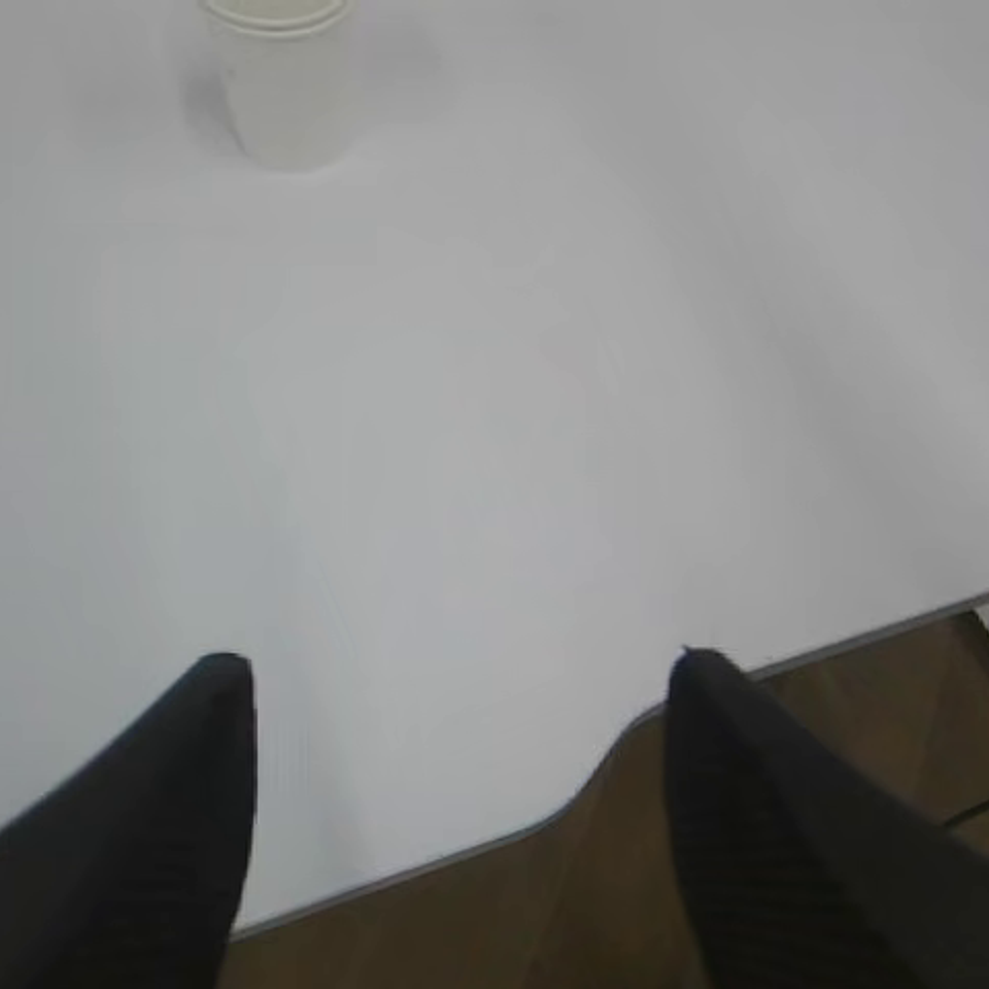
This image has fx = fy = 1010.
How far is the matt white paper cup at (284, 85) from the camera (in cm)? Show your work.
Actual size ≈ 5.5 cm
Opposite edges: (225, 85), (351, 85)
Size in the image = 351 - 225 = 126 px
Distance = focal length × actual size / size in the image = 1010 × 5.5 / 126 = 44.1 cm
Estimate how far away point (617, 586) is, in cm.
37.0
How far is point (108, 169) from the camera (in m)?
0.476
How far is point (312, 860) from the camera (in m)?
0.319
